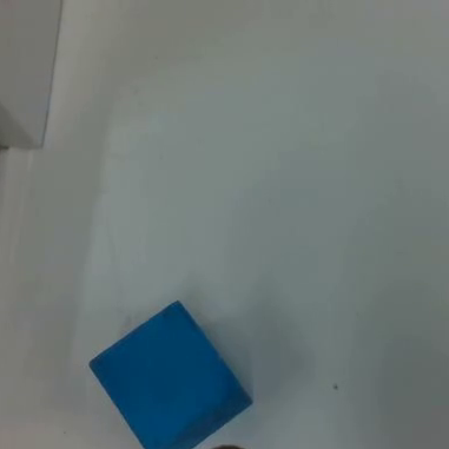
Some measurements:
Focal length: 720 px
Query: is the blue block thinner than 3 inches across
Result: Yep
